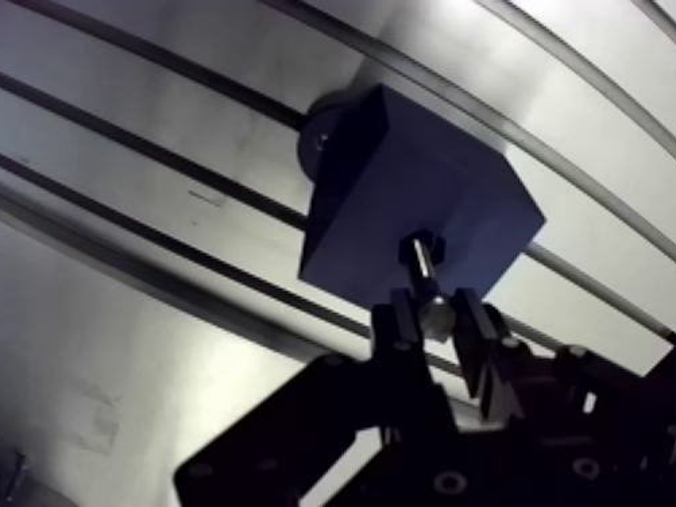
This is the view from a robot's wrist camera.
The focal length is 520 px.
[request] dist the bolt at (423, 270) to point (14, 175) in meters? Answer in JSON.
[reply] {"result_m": 0.247}
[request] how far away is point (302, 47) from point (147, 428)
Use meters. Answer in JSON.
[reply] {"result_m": 0.296}
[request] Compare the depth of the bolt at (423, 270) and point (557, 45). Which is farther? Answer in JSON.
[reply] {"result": "point (557, 45)"}
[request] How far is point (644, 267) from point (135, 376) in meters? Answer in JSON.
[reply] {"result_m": 0.346}
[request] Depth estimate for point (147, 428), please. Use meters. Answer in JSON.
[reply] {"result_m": 0.363}
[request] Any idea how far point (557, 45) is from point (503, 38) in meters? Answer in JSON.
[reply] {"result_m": 0.032}
